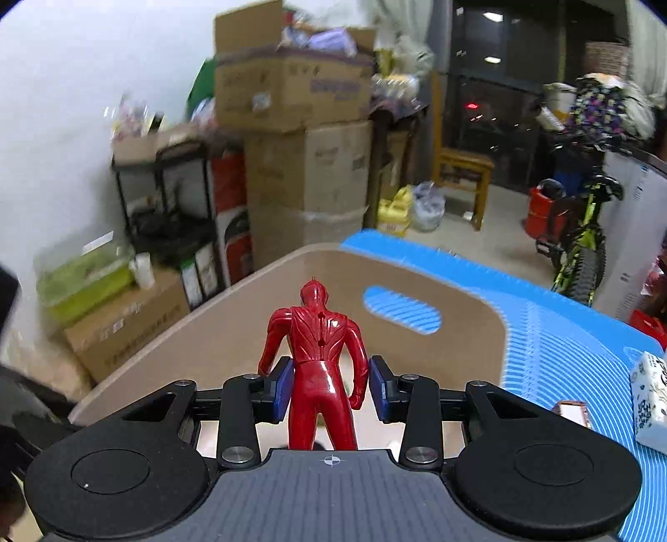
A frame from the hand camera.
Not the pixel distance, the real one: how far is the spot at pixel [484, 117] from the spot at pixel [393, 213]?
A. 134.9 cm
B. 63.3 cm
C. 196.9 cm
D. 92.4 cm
C
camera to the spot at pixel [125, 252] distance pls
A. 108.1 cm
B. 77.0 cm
B
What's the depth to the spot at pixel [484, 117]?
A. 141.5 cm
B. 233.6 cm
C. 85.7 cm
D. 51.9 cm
B
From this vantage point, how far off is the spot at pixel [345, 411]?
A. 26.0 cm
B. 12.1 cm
B
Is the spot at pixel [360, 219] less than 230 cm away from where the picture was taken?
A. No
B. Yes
B
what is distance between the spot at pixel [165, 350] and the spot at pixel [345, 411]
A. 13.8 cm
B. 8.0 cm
A
